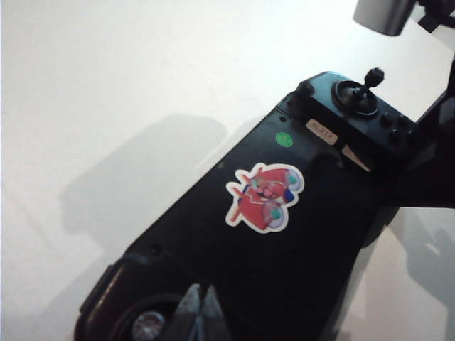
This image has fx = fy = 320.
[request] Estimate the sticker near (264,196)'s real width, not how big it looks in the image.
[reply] I'd put it at 1.3in.
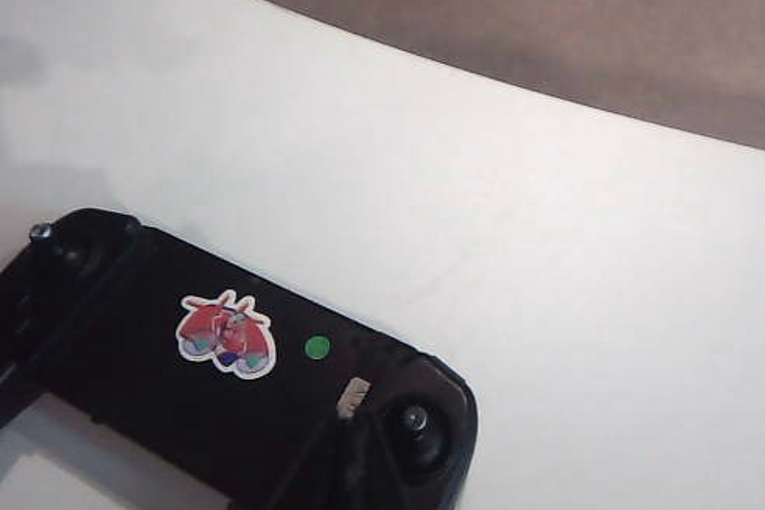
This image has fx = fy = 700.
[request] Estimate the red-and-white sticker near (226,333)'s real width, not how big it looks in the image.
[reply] I'd put it at 1.5in.
